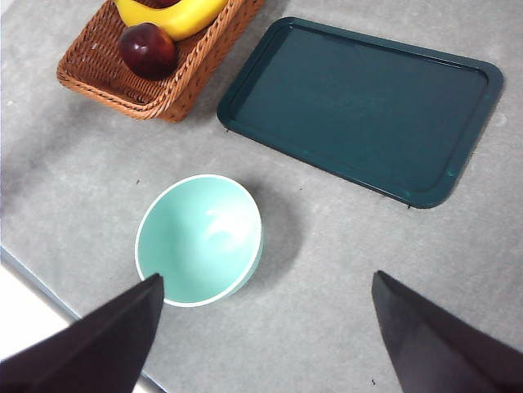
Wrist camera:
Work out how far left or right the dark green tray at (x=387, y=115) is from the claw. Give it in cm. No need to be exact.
12 centimeters to the right
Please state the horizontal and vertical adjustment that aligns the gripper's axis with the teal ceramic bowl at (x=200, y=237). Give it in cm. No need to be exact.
7 centimeters to the left, 11 centimeters down
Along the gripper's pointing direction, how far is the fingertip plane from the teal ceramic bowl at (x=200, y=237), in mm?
236 millimeters
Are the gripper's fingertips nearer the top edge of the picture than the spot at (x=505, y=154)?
no
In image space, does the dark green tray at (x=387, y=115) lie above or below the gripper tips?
above
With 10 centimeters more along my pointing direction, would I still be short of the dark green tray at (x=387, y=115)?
yes
